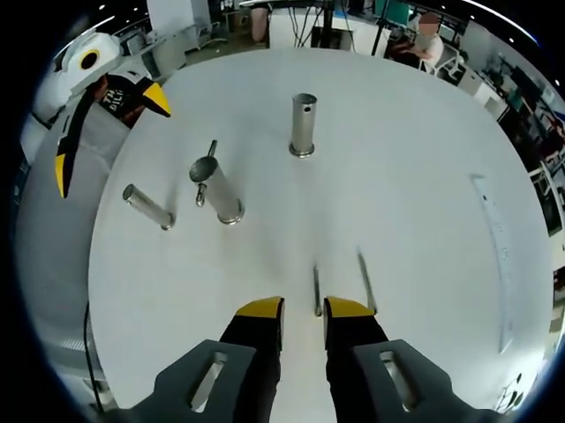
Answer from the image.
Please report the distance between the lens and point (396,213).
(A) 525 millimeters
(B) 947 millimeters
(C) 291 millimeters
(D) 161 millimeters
D
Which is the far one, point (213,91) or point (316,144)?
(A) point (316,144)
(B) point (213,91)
B
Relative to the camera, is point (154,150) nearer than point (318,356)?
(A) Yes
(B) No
B
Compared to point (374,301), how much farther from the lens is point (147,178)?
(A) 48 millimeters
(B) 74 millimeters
A
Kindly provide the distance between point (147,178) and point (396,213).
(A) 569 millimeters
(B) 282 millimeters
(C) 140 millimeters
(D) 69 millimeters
B
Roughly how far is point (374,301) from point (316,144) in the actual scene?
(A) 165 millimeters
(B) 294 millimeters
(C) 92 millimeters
A
